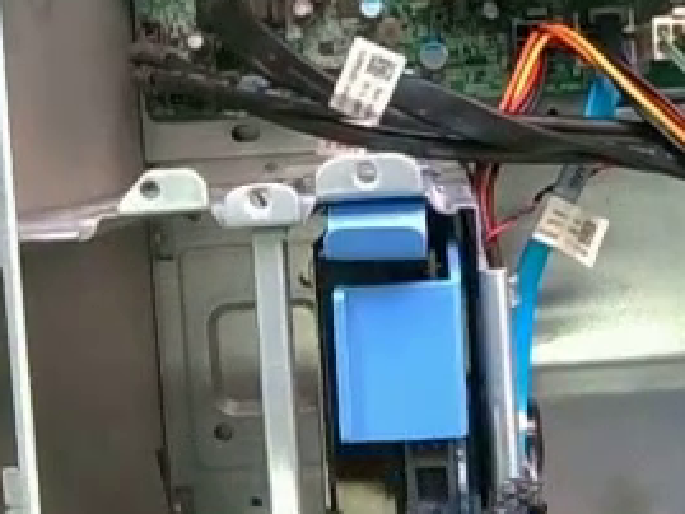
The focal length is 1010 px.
Distance from camera to the point at 352,26 minus distance to the disk at 393,365: what is it?
The point at 352,26 is farther by 131 millimeters.

The point at 385,176 vs the point at 268,11: is the first one nearer the camera?
Yes

depth from camera for the point at 642,469
I'd estimate 330 millimeters.

Distance of the disk at 393,365 relative to the point at 309,421?
roughly 19 millimeters

Which is the far one, the point at 103,398 or the point at 309,421?
It's the point at 103,398.

Roughly how far is the point at 268,11 from the point at 103,398 in the actual scene?
Approximately 114 millimeters.

